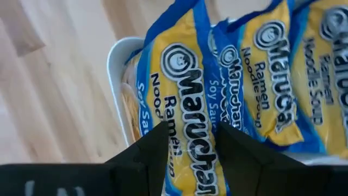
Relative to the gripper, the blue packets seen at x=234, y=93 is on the right.
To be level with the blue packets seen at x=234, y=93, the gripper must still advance 1.1 centimeters.
